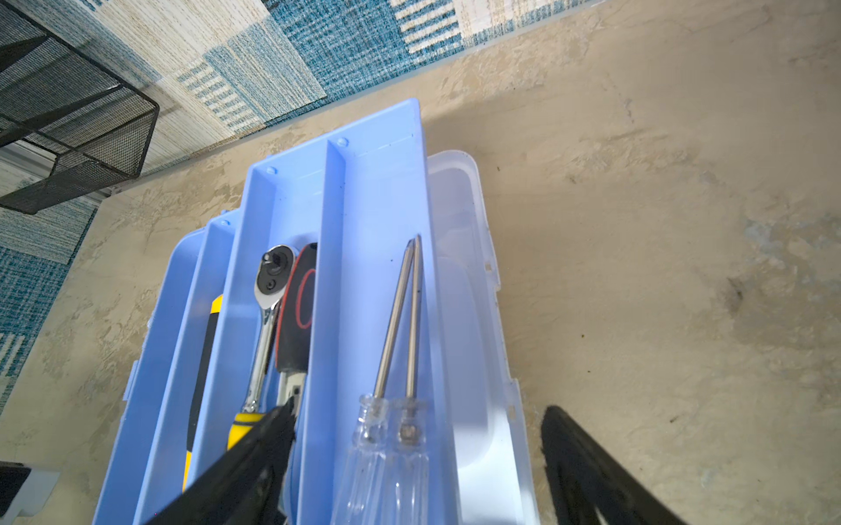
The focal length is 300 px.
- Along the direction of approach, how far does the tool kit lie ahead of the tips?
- 3.6 centimetres
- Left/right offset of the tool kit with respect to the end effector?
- left: 4.2 centimetres
